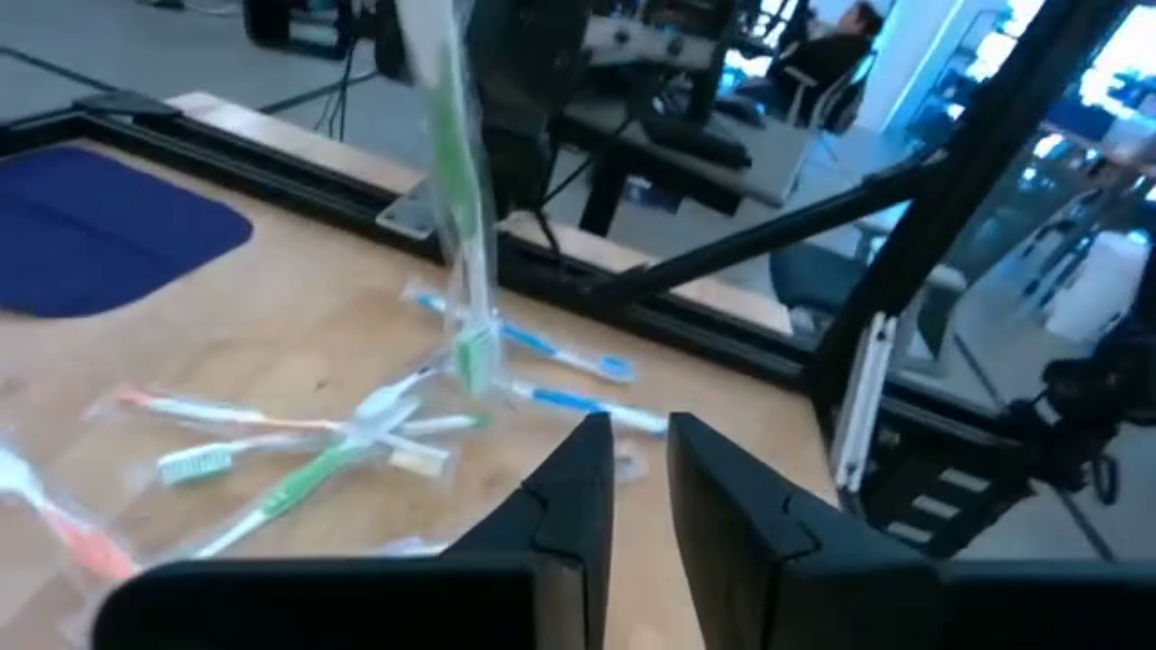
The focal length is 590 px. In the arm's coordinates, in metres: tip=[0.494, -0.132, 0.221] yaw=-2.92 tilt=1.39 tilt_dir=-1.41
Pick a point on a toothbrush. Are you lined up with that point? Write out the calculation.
Toothbrush: pixel (633, 416)
Going straight down, the gripper lands: below the picture
Error right in the picture ≈ 0.095 m
Error up in the picture ≈ 0.264 m
Picture right, in the arm's axes = (cos(yaw), sin(yaw)) = (cos(-2.92), sin(-2.92)) = (-0.976, -0.220)
Picture up, in the arm's axes = (-sin(yaw), cos(yaw)) = (0.220, -0.976)
Move = error right * picture right + error up * picture up = 0.095 * (-0.976, -0.220) + 0.264 * (0.220, -0.976) = (-0.035, -0.279) m
Goal = tip + move = (0.494, -0.132) + (-0.035, -0.279) = (0.459, -0.411) m
Distance to move = sqrt((-0.035)^2 + (-0.279)^2) = 0.281 m
Lined up (within 0.02 m)? 0.281 >= 0.02, so no
